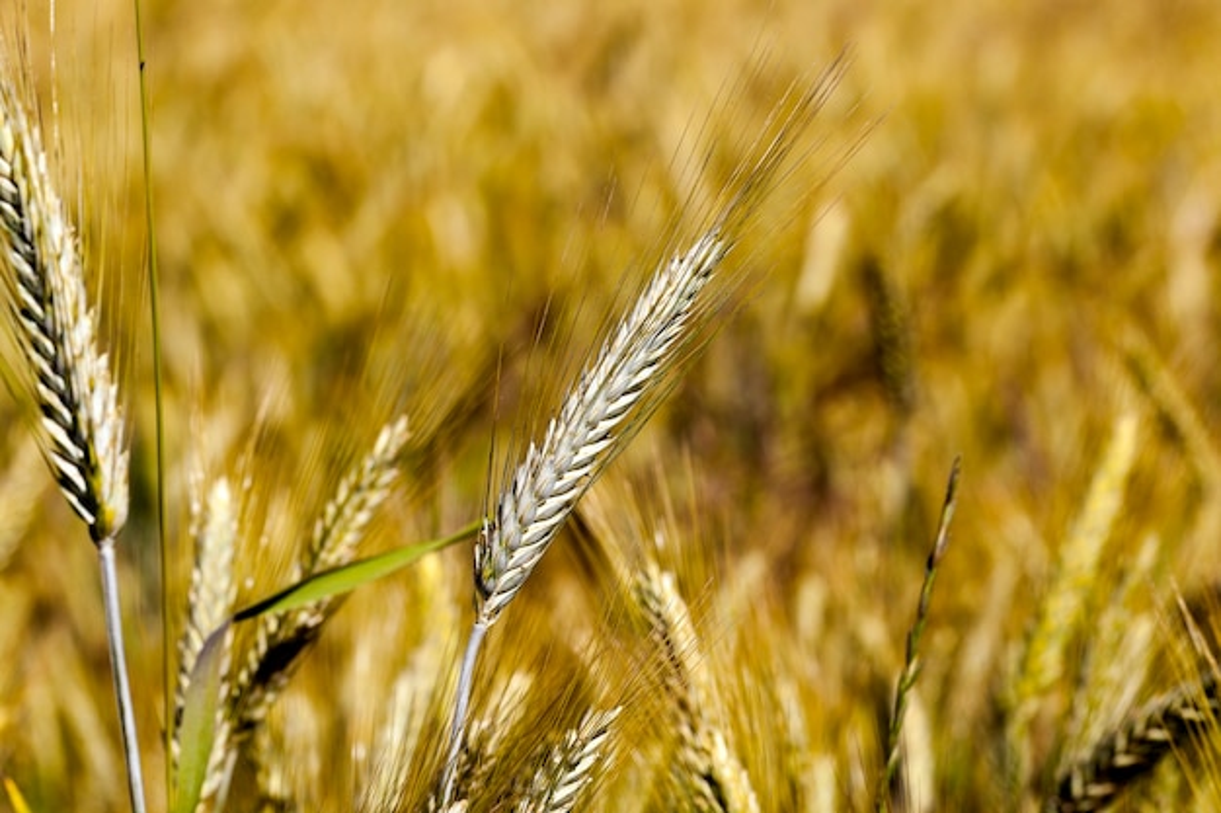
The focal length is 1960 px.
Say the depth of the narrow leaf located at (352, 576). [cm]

46.9 centimetres.

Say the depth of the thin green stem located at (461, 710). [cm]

40.8 centimetres.

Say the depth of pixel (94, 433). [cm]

42.6 centimetres.

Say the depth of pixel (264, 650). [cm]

50.7 centimetres.

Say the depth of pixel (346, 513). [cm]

51.9 centimetres.

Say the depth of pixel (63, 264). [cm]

42.4 centimetres.

